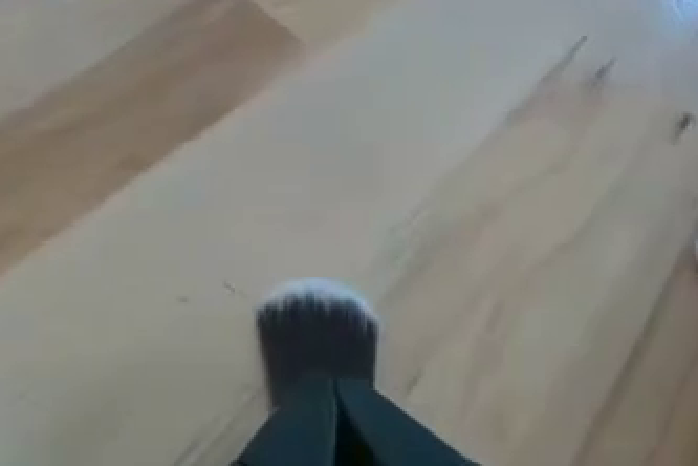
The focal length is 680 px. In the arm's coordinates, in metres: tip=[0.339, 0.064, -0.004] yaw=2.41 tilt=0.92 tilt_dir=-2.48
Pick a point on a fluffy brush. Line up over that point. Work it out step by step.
Fluffy brush: at (317, 320)
Going straight down, the gripper lands at: (316, 434)
Error right in the image ≈ 0.000 m
Error up in the image ≈ 0.022 m
Image right, in the arm's axes = (cos(yaw), sin(yaw)) = (cos(2.41), sin(2.41)) = (-0.744, 0.668)
Image up, in the arm's axes = (-sin(yaw), cos(yaw)) = (-0.668, -0.744)
Move = error right × image right + error up × image up = 0.000 × (-0.744, 0.668) + 0.022 × (-0.668, -0.744) = (-0.015, -0.016) m
Target = tip + move = (0.339, 0.064) + (-0.015, -0.016) = (0.324, 0.048) m
Distance to move = √((-0.015)² + (-0.016)²) = 0.022 m
Lined up before moving (within 0.02 m)? 0.022 ≥ 0.02, so no
